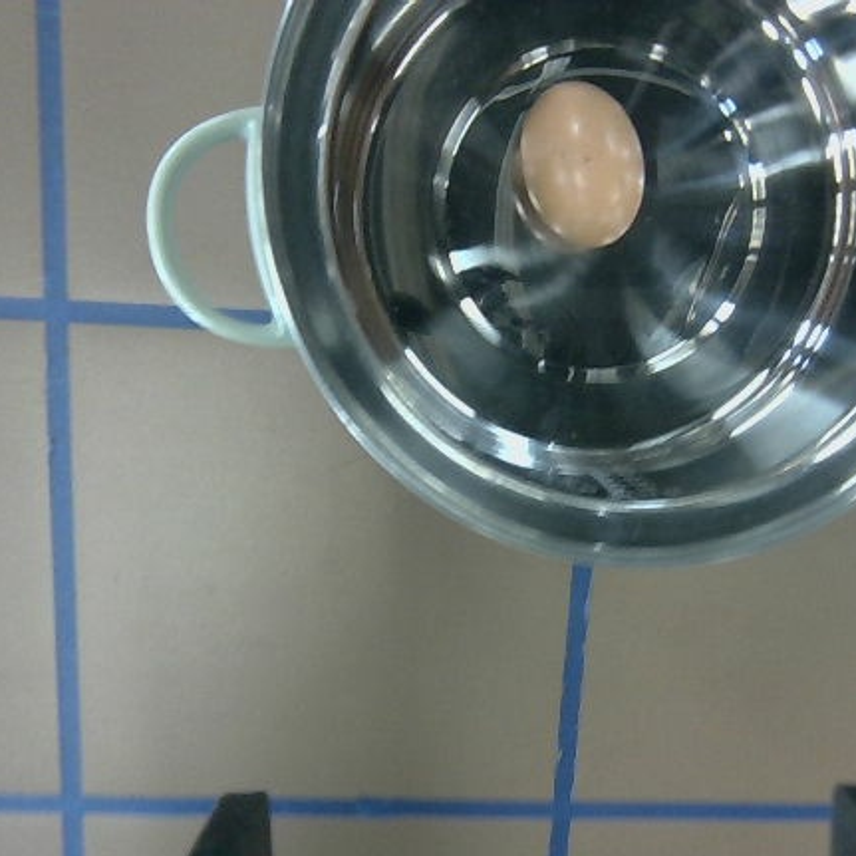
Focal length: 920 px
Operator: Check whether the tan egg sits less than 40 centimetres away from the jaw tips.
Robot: Yep.
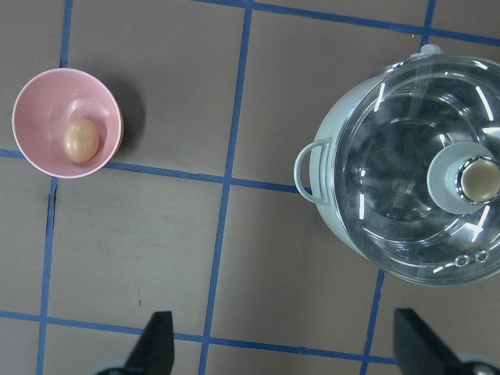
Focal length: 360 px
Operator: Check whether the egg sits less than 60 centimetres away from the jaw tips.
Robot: Yep.
